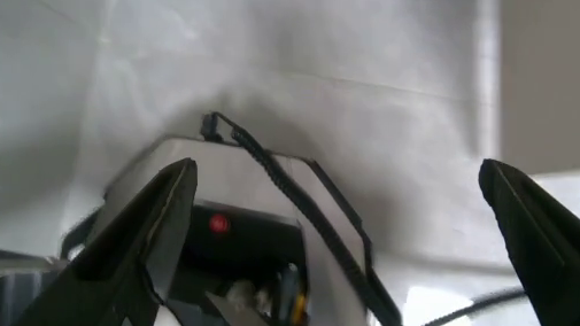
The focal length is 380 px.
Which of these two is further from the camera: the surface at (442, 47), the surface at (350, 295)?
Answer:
the surface at (442, 47)
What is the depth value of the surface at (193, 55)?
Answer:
approx. 86.1 cm
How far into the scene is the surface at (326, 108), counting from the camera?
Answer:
approx. 79.5 cm
